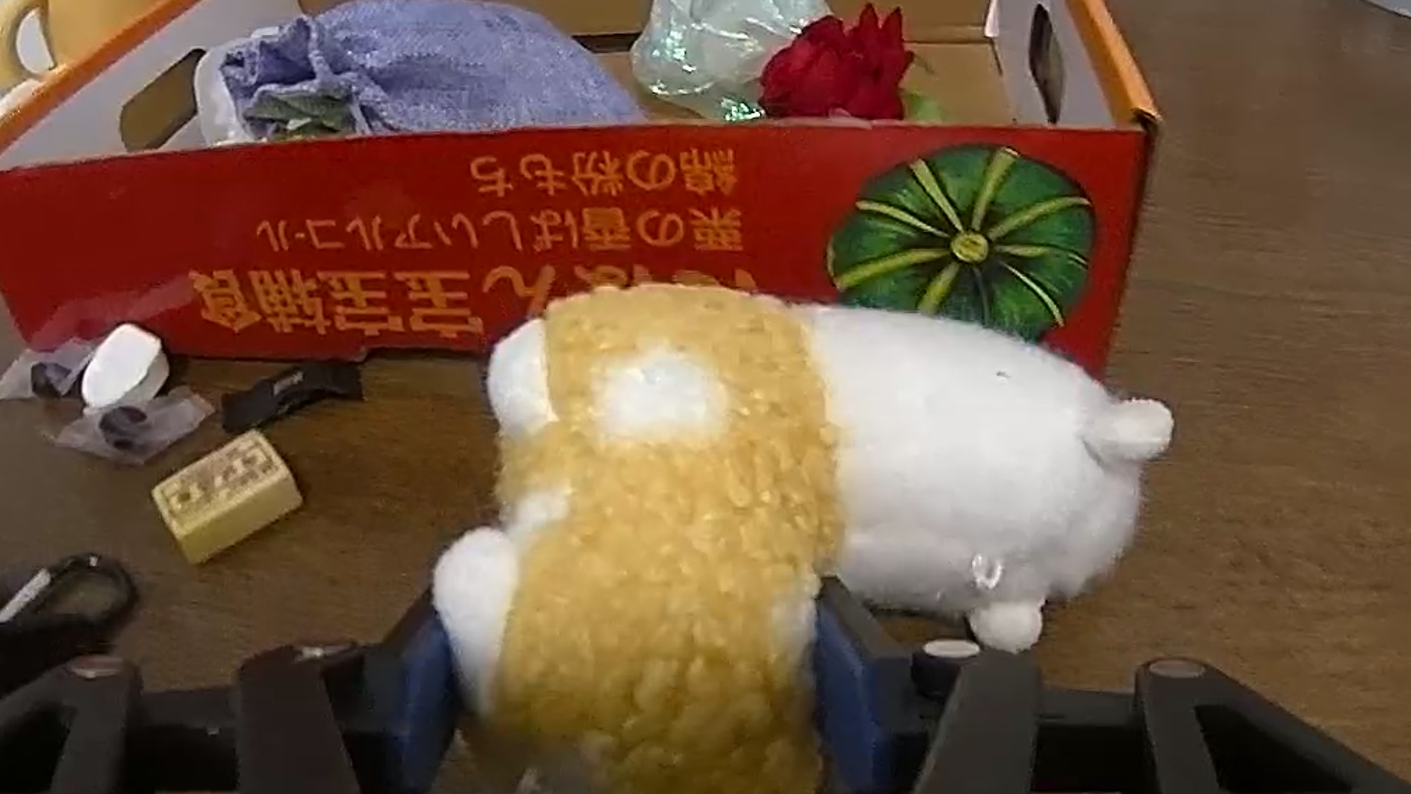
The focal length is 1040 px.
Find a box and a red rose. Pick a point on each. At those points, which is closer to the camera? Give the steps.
Box: pixel (95, 201), depth ≈ 25.3 cm
Red rose: pixel (833, 69), depth ≈ 29.5 cm
Comparison: 25.3 < 29.5
Answer: box
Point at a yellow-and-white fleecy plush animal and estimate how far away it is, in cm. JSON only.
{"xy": [702, 448], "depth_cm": 13.7}
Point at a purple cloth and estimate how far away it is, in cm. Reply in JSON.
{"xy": [375, 63], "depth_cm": 30.0}
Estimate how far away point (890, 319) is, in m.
0.17
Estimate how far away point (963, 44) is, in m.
0.41
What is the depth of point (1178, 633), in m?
0.18
